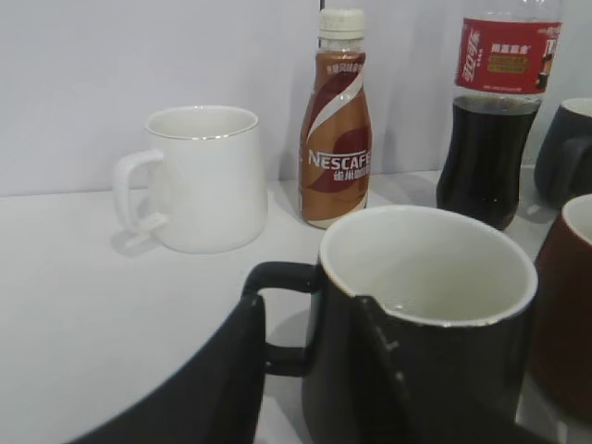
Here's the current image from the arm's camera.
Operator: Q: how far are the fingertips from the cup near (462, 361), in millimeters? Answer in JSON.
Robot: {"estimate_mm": 56}
